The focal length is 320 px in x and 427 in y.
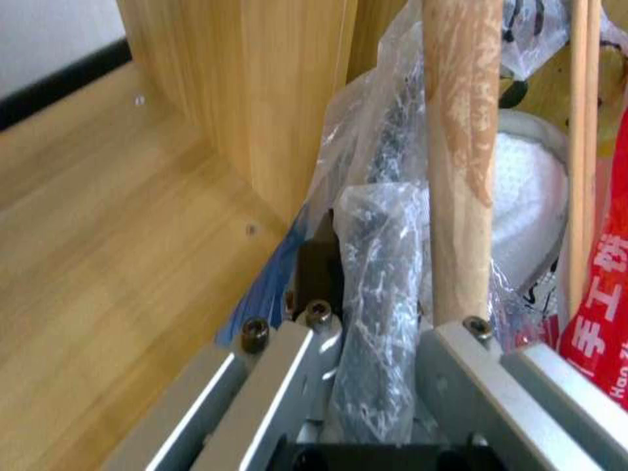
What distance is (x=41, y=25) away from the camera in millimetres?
499

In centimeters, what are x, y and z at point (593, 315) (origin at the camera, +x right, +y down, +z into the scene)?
(13.2, 2.7, 14.7)

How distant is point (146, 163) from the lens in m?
0.423

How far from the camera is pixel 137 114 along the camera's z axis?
18.09 inches

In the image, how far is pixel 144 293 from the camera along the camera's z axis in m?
0.347

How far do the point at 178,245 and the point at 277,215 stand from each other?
121 mm

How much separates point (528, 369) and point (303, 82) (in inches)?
9.34

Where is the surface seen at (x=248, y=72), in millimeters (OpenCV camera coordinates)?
(-63, -123, 316)

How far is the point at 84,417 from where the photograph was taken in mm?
291

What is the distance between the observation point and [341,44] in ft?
0.752

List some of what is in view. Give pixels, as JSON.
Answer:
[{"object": "crinkled bag", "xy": [375, 314]}, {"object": "stick", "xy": [458, 163]}]

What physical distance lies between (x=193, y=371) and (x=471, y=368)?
0.066 meters

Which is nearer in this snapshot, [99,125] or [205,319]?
[205,319]

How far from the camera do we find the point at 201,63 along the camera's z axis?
0.370m

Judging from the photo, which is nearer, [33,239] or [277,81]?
[277,81]

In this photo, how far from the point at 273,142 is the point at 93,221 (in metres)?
0.231

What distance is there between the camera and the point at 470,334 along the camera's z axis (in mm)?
83
